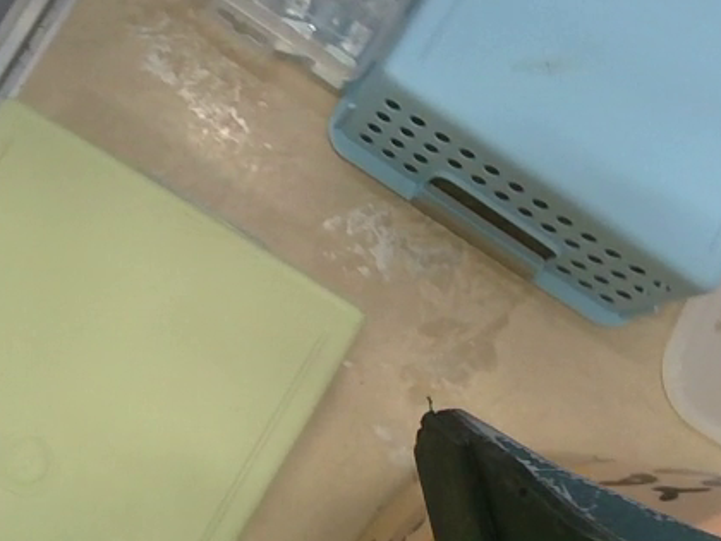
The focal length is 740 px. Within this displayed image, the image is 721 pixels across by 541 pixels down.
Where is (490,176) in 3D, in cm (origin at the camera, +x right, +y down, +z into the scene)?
(6.3, -4.7, 38.5)

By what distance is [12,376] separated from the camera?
29.4cm

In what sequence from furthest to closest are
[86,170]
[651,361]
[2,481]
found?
[651,361], [86,170], [2,481]

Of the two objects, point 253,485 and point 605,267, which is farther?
point 605,267

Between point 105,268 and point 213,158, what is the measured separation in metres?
0.12

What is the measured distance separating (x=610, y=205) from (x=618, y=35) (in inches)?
3.28

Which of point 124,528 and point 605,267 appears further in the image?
point 605,267

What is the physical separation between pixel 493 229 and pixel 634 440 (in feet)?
0.48

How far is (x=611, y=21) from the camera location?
381mm

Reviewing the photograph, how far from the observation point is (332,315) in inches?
13.08

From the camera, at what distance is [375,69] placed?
0.36 m

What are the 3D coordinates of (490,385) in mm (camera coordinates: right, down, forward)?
(71, 66, 431)

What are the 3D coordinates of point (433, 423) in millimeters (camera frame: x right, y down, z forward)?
(14, 30, 149)

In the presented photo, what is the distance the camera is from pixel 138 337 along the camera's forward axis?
310 millimetres

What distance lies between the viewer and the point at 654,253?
0.37m

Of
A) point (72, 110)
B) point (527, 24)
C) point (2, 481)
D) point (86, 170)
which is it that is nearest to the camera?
point (2, 481)

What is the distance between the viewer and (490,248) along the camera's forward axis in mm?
431

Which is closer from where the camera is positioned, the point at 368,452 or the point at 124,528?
the point at 124,528

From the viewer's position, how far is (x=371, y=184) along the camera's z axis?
16.95 inches

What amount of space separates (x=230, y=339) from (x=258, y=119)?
0.15 m

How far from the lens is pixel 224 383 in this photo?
317 millimetres

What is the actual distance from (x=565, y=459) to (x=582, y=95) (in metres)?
0.20

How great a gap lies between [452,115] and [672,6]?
125 mm
